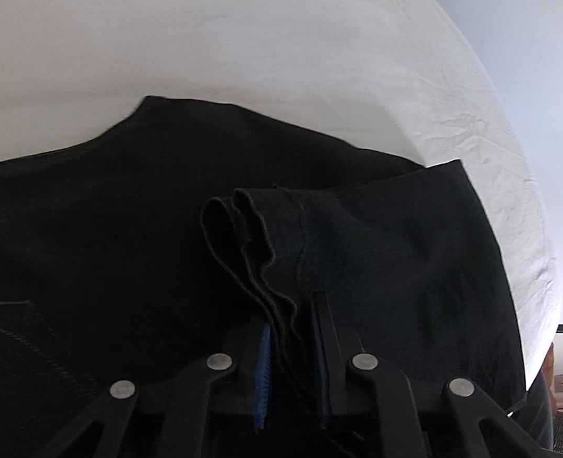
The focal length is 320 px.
1. Work out how far the white bed @ column 133, row 12 is from the camera's viewpoint.
roughly 0.185 m
2. Report the depth value at the black pants @ column 81, row 231.
roughly 0.131 m
3. Estimate, in the real 3D scene, the distance from the white bed @ column 133, row 12 to the black pants @ column 81, row 231.
roughly 0.175 m
